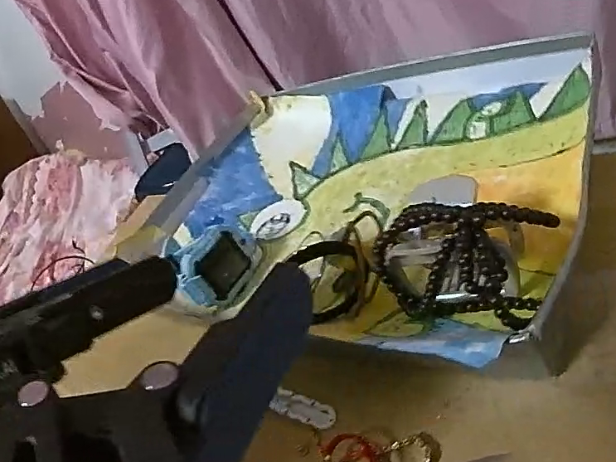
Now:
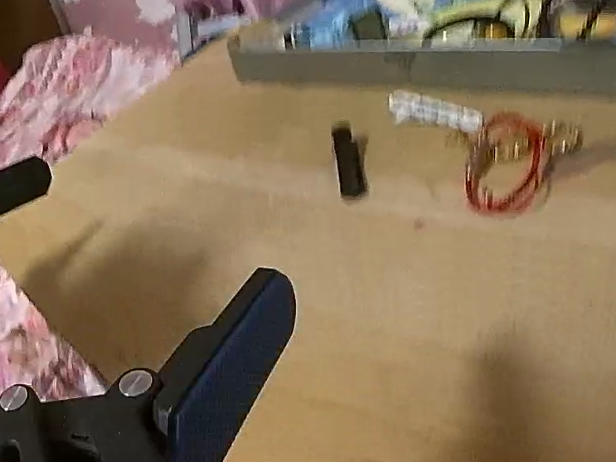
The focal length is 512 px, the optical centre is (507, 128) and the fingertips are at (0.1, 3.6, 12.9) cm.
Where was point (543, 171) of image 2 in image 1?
out of view
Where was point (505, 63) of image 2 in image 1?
[344, 347]
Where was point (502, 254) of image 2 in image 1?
out of view
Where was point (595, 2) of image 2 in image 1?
[436, 256]
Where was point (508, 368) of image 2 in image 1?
out of view
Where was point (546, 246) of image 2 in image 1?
out of view
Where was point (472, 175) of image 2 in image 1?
out of view
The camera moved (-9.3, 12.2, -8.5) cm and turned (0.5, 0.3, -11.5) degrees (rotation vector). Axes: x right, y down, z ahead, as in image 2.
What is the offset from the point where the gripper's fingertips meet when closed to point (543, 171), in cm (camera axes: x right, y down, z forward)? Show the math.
In image 1: out of view, so can't triangulate
Depth: about 24.3 cm
Right of the camera = (x - centre x) * depth / focal length = (543 - 507) * 24.3 / 512 = 1.7 cm
Down from the camera = (y - centre y) * depth / focal length = (171 - 128) * 24.3 / 512 = 2.0 cm
From the fingertips = (right, down, depth) - fingertips = (1.7, 2.0, 24.3) - (0.1, 3.6, 12.9) = (1.6, -1.6, 11.4) cm
Is that point where the fingertips would close? no
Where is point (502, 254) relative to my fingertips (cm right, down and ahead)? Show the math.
In image 1: out of view, so can't triangulate
Depth: about 20.0 cm
Right of the camera = (x - centre x) * depth / focal length = (502 - 507) * 20.0 / 512 = -0.2 cm
Down from the camera = (y - centre y) * depth / focal length = (254 - 128) * 20.0 / 512 = 4.9 cm
From the fingertips = (right, down, depth) - fingertips = (-0.2, 4.9, 20.0) - (0.1, 3.6, 12.9) = (-0.3, 1.3, 7.1) cm
Is that point where the fingertips would close? no
